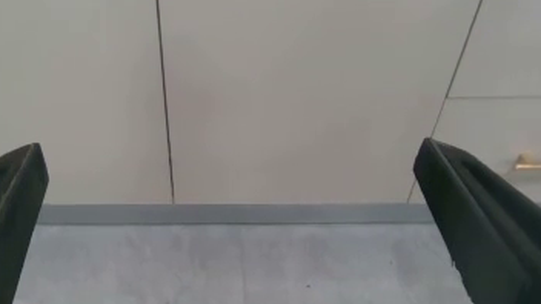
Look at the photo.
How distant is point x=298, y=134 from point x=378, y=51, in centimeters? 17.5
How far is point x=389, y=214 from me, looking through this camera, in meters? 1.036
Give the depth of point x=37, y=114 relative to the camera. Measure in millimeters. 734
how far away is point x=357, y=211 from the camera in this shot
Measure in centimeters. 102.3
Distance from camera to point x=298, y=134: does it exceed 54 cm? Yes.
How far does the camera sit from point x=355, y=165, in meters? 0.872
